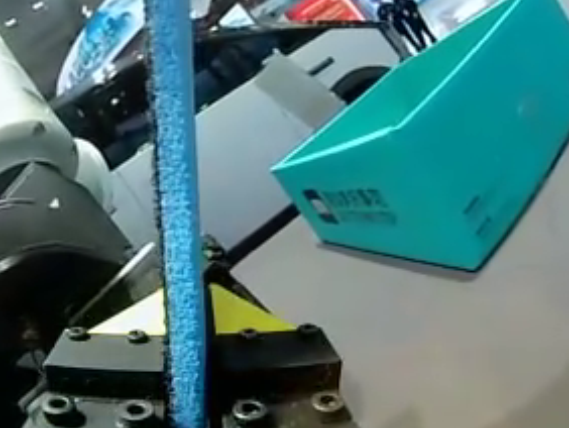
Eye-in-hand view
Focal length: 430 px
1. What's the camera depth reading for the spot at pixel x=229, y=41 in metres? Roughly is fine. Tell me briefly.
Close to 2.6 metres.
2. Less than 8 metres between the lens and the spot at pixel x=51, y=33? (Y/N)
Y
3. camera to the spot at pixel x=469, y=162 distance pls
(Unit: metres) Roughly is fine. Tell me briefly.
0.3 metres.
4. Now determine: the spot at pixel x=243, y=239 or the spot at pixel x=408, y=152, which is farther from the camera? Tell me briefly.
The spot at pixel x=243, y=239 is further.
